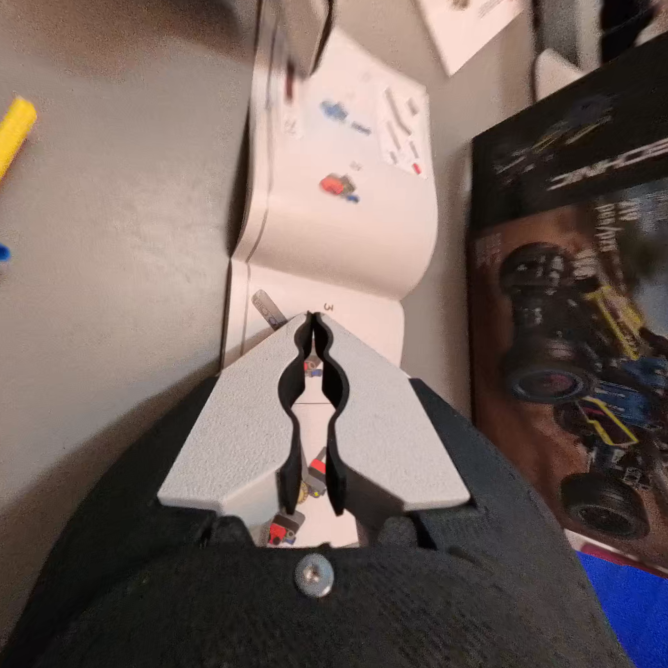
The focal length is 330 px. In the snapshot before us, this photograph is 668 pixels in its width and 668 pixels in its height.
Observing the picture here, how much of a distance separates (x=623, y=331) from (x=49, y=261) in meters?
0.25

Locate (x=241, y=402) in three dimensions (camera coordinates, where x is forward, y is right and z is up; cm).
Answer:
(8.4, -2.5, -1.8)

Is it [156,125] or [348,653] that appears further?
[156,125]

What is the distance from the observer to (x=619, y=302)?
0.592 ft

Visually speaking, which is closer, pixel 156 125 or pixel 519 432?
pixel 156 125

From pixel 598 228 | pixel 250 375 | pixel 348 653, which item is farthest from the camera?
pixel 598 228

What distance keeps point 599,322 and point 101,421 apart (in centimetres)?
23.7

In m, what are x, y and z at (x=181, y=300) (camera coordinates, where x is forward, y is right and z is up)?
(0.124, -0.060, 0.012)

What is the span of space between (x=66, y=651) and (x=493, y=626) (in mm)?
56

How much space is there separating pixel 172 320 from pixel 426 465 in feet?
0.33

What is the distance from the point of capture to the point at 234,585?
0.151 feet

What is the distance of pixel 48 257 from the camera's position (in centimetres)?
10.0

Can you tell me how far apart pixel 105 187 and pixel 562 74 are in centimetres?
42.8

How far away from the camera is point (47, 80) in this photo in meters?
0.10

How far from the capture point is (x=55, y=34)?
10.3 centimetres

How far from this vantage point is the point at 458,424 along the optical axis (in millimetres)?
82

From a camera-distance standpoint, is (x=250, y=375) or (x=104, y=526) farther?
(x=250, y=375)

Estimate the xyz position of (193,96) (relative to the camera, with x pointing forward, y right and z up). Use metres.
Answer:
(0.130, -0.056, 0.093)

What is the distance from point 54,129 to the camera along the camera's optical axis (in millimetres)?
102

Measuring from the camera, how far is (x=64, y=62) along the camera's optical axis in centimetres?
10.4

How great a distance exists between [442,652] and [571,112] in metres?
0.25

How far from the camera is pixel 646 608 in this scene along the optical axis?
0.26 meters

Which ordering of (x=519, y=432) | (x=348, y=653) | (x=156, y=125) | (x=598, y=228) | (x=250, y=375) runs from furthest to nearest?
1. (x=519, y=432)
2. (x=598, y=228)
3. (x=156, y=125)
4. (x=250, y=375)
5. (x=348, y=653)
